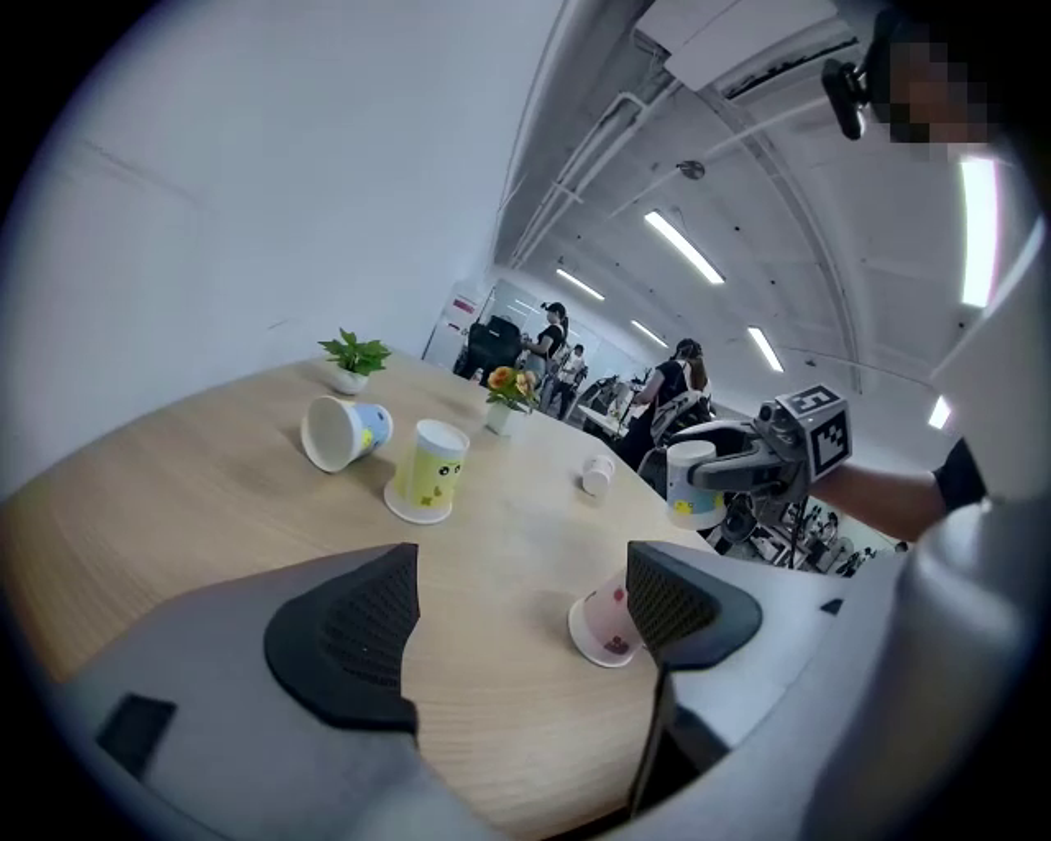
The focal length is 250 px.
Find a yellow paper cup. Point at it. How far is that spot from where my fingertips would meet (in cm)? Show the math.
Where the fingertips would meet: at (543, 534), depth: about 11.0 cm
Yellow paper cup: at (417, 495), depth: about 21.0 cm
Ahead = object depth - fingertip depth = 21.0 - 11.0 = 10.0 cm
Right of the fingertips: about -10.7 cm
Down from the fingertips: about 1.5 cm
Total distance = sqrt(ahead^2 + right^2 + down^2) = sqrt(10.0^2 + (-10.7)^2 + 1.5^2) = 14.7 cm
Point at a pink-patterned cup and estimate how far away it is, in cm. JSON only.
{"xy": [603, 631], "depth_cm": 15.9}
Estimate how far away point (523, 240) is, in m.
3.848
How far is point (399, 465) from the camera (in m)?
0.218
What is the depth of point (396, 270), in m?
0.741
